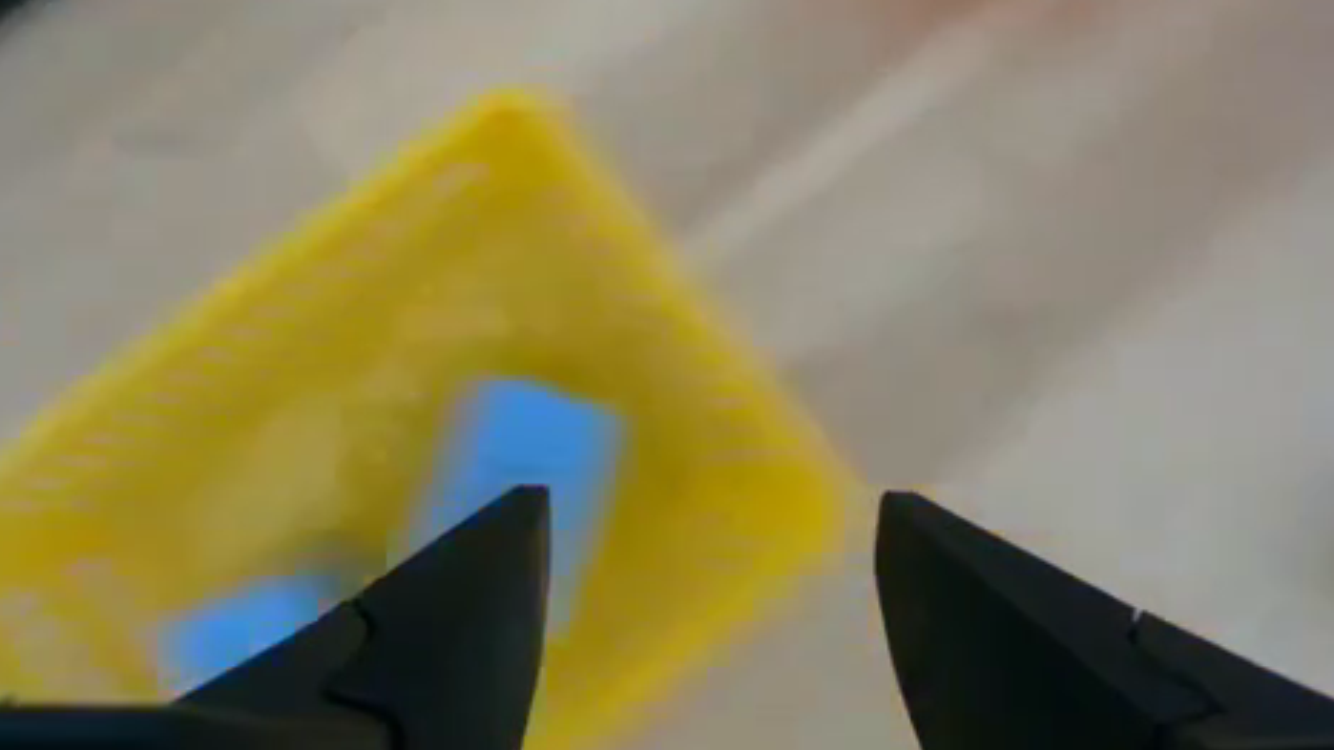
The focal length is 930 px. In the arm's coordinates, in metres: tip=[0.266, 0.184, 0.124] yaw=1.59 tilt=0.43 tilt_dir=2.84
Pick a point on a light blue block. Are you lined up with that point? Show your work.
Light blue block: at (536, 439)
Where the gripper would land: (590, 472)
Error right in the picture ≈ -0.016 m
Error up in the picture ≈ 0.009 m
Picture right, in the arm's axes = (cos(yaw), sin(yaw)) = (cos(1.59), sin(1.59)) = (-0.019, 1.000)
Picture up, in the arm's axes = (-sin(yaw), cos(yaw)) = (-1.000, -0.019)
Move = error right * picture right + error up * picture up = -0.016 * (-0.019, 1.000) + 0.009 * (-1.000, -0.019) = (-0.009, -0.016) m
New position = tip + move = (0.266, 0.184) + (-0.009, -0.016) = (0.257, 0.168) m
Distance to move = sqrt((-0.009)^2 + (-0.016)^2) = 0.018 m
Lined up (within 0.02 m)? 0.018 < 0.02, so yes
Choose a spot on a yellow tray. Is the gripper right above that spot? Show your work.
Yellow tray: at (224, 468)
Where the gripper would land: (590, 472)
Error right in the picture ≈ -0.090 m
Error up in the picture ≈ 0.002 m
Picture right, in the arm's axes = (cos(yaw), sin(yaw)) = (cos(1.59), sin(1.59)) = (-0.019, 1.000)
Picture up, in the arm's axes = (-sin(yaw), cos(yaw)) = (-1.000, -0.019)
Move = error right * picture right + error up * picture up = -0.090 * (-0.019, 1.000) + 0.002 * (-1.000, -0.019) = (0.000, -0.090) m
New position = tip + move = (0.266, 0.184) + (0.000, -0.090) = (0.266, 0.094) m
Distance to move = sqrt(0.000^2 + (-0.090)^2) = 0.090 m
Lined up (within 0.02 m)? 0.090 >= 0.02, so no
